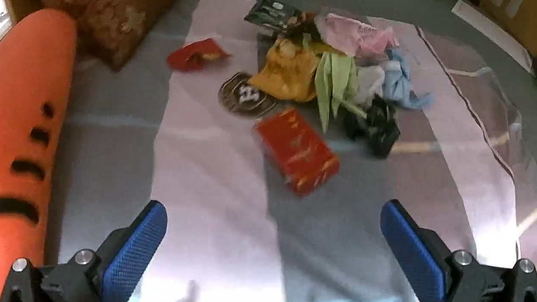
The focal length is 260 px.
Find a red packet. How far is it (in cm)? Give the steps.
Location: (301, 153)
Opposite edges: (272, 116), (321, 183)
Span in the image = sqrt((321 - 272)^2 + (183 - 116)^2) = 83 px
True span: about 9.3 cm
Depth = focal length * true span / span in the image = 260 * 9.3 / 83 = 29.1 cm
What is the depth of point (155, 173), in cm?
26.2
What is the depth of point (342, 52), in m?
0.359
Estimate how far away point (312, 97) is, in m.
0.339
